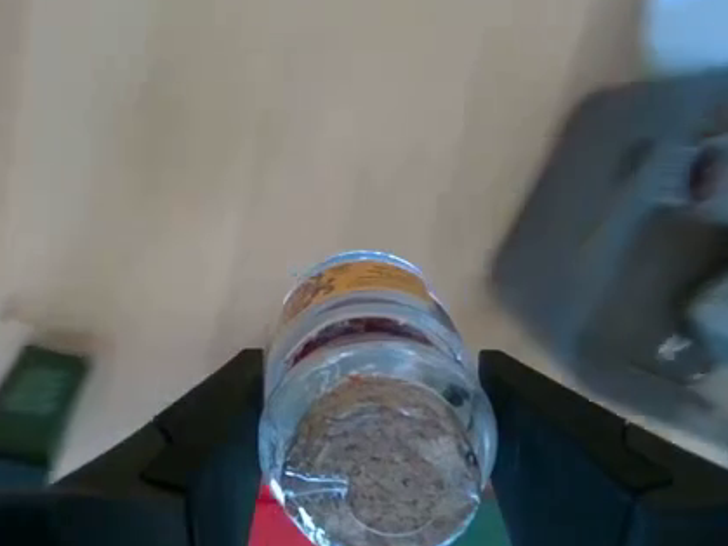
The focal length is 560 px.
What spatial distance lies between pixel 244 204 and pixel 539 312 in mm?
136

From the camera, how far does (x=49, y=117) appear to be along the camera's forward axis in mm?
214

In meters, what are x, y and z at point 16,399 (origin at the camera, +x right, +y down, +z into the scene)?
(-0.128, 0.046, 0.197)

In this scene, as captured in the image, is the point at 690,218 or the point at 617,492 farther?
the point at 690,218

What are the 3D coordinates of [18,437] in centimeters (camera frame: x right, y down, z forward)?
(-11.6, 5.5, 17.8)

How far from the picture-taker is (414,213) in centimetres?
27.3

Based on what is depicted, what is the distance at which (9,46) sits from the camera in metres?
0.203

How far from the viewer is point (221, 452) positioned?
0.229ft

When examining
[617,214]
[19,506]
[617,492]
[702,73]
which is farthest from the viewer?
[702,73]

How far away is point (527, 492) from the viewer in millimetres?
84

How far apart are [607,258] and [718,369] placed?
0.196 metres

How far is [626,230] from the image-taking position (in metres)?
0.219

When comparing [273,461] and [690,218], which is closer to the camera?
[273,461]

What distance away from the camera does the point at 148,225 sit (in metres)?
0.238

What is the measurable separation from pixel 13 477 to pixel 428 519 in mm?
153

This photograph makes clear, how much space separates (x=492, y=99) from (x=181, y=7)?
142 mm

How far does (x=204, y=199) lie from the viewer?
0.242 metres

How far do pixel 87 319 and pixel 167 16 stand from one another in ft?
0.434

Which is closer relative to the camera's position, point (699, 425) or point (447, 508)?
point (447, 508)

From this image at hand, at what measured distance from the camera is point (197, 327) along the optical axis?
0.258 m

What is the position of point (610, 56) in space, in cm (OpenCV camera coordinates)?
(11.7, -10.3, 27.8)

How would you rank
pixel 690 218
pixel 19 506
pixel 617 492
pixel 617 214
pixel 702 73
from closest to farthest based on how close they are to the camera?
pixel 19 506 < pixel 617 492 < pixel 617 214 < pixel 702 73 < pixel 690 218

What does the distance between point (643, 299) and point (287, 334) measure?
280mm
